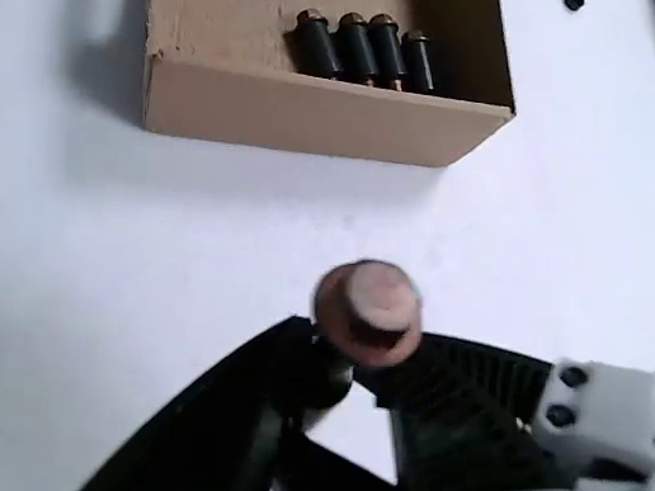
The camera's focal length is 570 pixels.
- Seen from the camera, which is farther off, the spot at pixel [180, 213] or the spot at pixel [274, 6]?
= spot at pixel [274, 6]
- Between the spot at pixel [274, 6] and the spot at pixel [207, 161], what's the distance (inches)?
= 4.6
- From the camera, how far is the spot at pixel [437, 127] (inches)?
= 12.2
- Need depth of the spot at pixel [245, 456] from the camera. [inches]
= 3.6
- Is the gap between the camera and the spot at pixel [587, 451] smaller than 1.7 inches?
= nope
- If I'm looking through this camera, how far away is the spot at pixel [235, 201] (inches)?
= 12.0
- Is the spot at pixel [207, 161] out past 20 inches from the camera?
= nope
